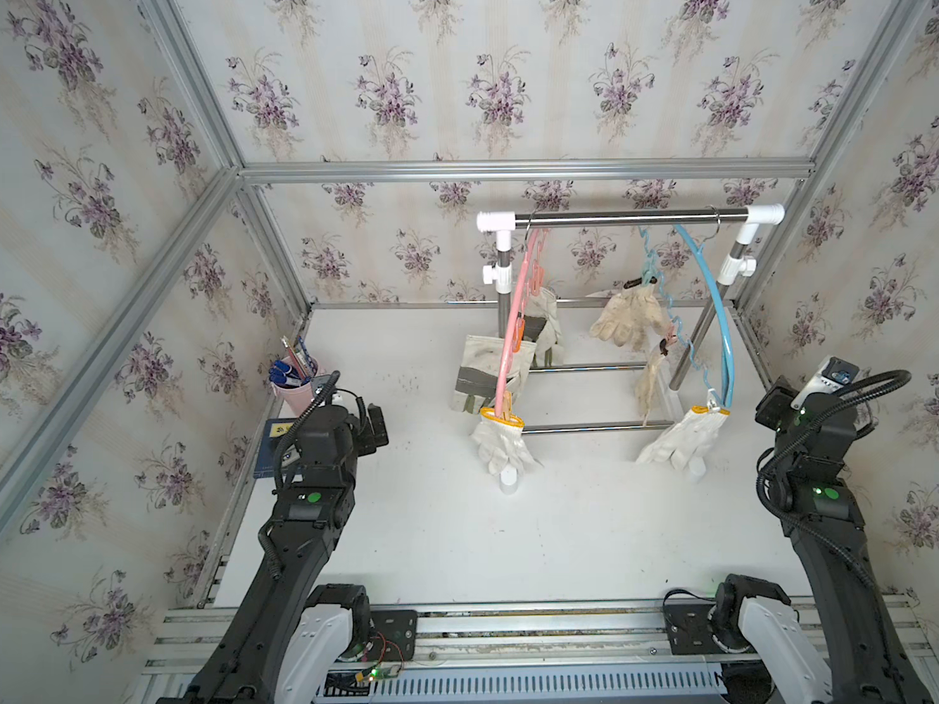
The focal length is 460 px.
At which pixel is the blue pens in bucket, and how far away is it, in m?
(297, 368), 0.980 m
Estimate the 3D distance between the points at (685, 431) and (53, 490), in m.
0.922
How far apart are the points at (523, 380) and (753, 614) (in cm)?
50.5
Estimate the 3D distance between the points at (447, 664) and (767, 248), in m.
1.115
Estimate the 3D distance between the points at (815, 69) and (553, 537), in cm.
98.7
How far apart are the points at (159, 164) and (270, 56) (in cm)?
26.9
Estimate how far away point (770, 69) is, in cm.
85.3
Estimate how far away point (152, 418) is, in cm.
76.5
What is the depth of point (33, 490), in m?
0.522
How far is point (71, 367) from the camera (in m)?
0.605
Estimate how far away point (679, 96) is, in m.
0.896
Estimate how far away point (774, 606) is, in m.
0.632
